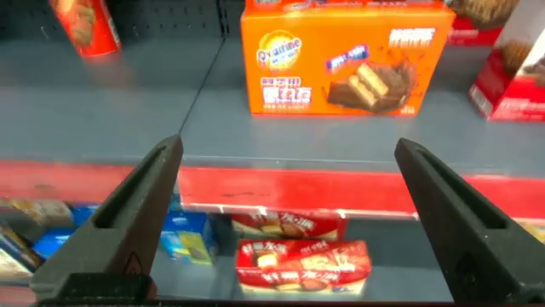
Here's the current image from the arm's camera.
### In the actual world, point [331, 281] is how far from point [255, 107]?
35.7 cm

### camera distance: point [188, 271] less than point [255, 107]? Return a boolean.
false

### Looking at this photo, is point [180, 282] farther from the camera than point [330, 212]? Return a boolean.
true

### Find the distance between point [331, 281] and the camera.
48.7 cm

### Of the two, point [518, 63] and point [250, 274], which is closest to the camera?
point [518, 63]

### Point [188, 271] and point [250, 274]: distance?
16.2 cm

